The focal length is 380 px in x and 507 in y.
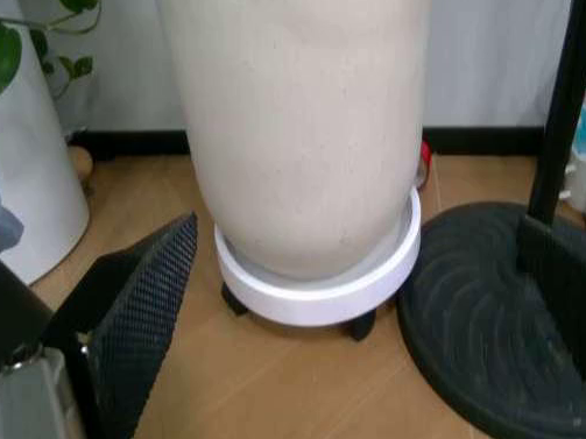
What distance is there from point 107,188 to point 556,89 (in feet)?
3.514

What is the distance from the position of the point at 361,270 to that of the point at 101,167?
0.922 m

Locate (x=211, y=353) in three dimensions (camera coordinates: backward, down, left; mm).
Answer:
(-676, 177, 143)

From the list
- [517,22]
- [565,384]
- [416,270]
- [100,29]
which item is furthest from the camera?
[100,29]

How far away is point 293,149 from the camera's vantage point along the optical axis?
47.0 cm

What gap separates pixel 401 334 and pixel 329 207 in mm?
252

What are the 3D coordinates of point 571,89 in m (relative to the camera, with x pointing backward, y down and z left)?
(-0.460, -0.126, -0.358)

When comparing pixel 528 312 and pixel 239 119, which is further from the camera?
pixel 528 312

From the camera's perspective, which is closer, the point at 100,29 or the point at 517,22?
the point at 517,22

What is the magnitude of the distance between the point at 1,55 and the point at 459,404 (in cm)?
77.8

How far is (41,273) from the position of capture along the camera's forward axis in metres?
0.862

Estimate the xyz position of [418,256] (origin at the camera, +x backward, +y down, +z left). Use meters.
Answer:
(-0.685, 0.051, -0.233)

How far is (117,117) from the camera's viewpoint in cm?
116.6

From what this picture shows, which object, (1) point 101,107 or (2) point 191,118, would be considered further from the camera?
(1) point 101,107

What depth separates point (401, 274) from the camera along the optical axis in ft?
2.042

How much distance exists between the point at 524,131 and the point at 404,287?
0.530 m

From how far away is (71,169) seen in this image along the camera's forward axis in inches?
36.70

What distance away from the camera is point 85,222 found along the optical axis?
967 mm

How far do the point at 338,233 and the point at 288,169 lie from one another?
0.349 feet

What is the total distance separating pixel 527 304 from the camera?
22.33 inches

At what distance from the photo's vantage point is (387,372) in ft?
1.982

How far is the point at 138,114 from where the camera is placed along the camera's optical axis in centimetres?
114.8

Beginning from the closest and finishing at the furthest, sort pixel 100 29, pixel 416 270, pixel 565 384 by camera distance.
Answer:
1. pixel 565 384
2. pixel 416 270
3. pixel 100 29
